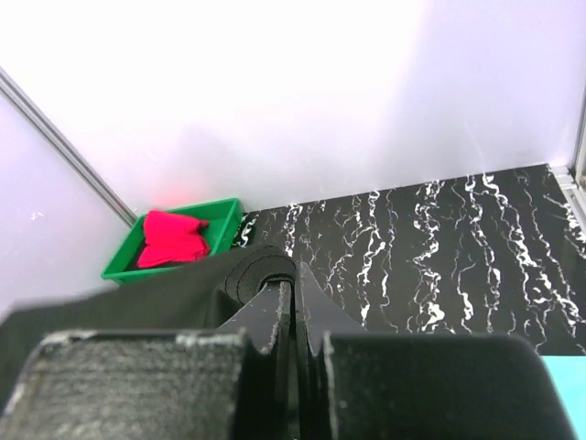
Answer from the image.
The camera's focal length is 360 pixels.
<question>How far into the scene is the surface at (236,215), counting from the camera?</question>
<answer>0.999 meters, roughly.</answer>
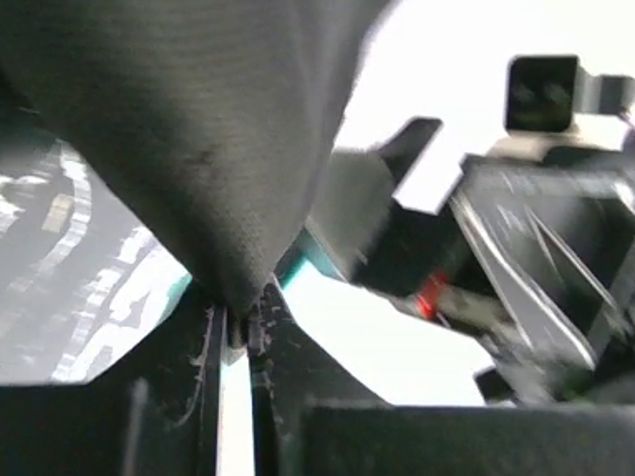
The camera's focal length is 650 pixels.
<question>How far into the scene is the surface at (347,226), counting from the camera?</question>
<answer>0.295 meters, roughly.</answer>
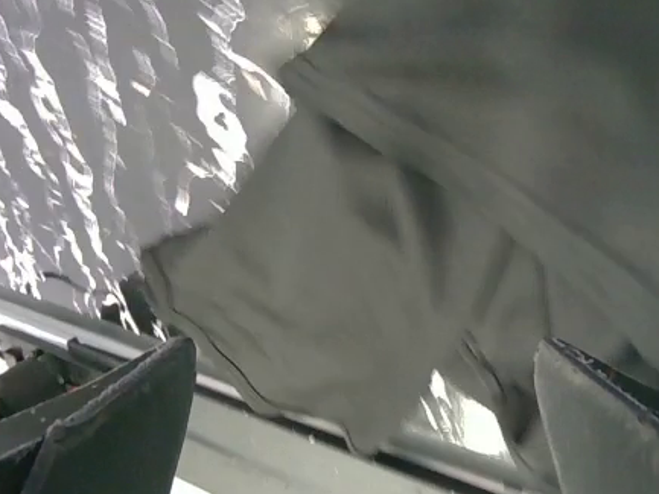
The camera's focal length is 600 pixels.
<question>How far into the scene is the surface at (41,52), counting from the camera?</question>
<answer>0.409 meters, roughly.</answer>
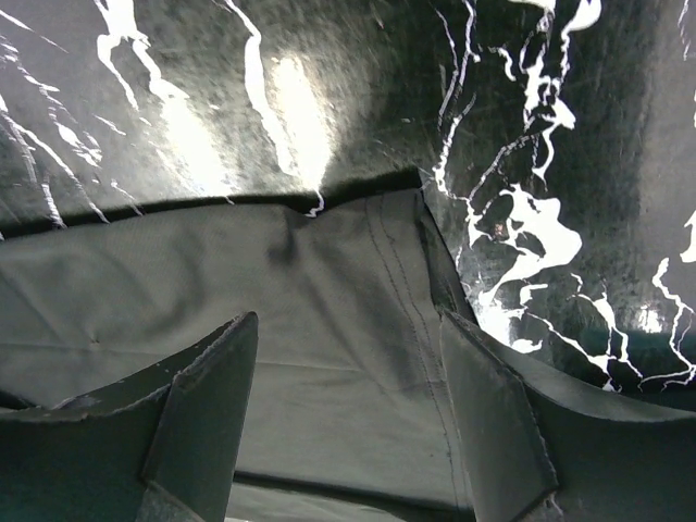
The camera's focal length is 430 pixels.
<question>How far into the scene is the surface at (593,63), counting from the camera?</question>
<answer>0.120 meters, roughly.</answer>
